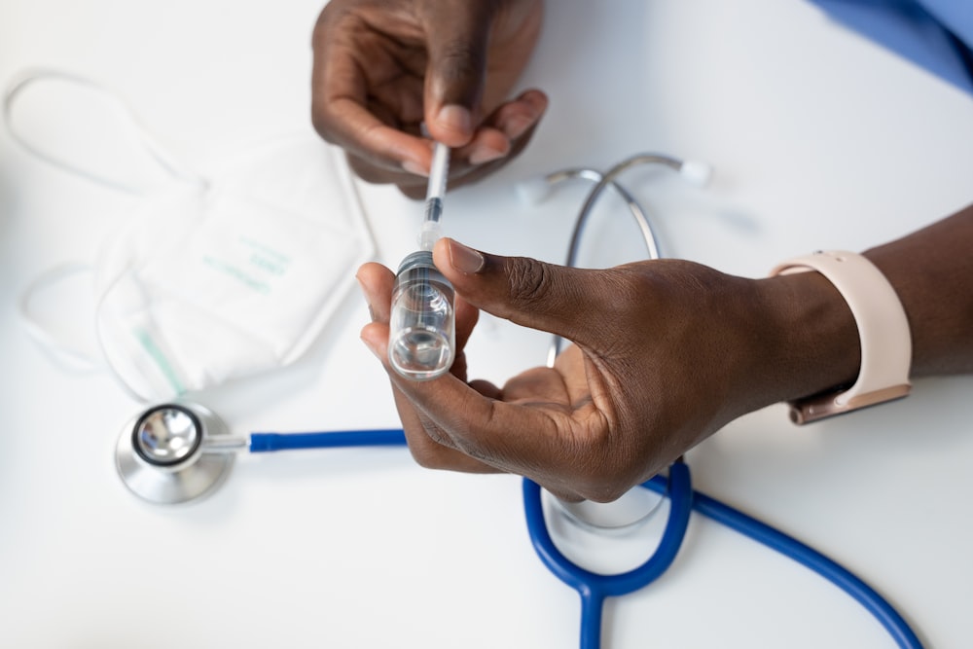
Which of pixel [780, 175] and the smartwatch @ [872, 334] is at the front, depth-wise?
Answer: the smartwatch @ [872, 334]
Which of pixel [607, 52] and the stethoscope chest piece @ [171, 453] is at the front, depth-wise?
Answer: the stethoscope chest piece @ [171, 453]
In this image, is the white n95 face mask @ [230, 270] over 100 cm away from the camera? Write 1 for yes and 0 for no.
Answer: 0
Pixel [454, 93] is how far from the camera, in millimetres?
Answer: 470 mm
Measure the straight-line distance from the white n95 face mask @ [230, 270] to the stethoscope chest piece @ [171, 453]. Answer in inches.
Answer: 3.5 in
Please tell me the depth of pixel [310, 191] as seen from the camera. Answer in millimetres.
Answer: 518 mm
